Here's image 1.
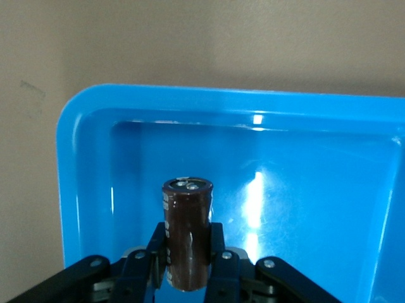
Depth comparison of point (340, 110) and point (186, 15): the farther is point (186, 15).
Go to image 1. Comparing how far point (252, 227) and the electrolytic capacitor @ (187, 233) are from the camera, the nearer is the electrolytic capacitor @ (187, 233).
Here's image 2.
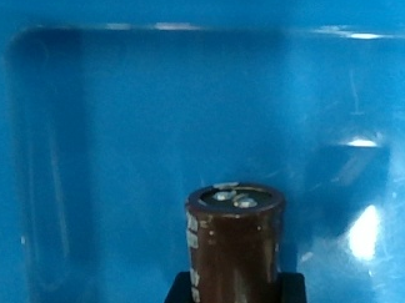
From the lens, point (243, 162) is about six inches away.
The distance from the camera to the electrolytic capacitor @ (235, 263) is five inches.
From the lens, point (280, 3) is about five inches away.
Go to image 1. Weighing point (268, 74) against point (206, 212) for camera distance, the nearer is point (206, 212).
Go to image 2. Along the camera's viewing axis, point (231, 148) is six inches out.
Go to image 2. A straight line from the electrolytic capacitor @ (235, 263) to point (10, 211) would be three inches long.
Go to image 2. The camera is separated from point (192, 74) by six inches.
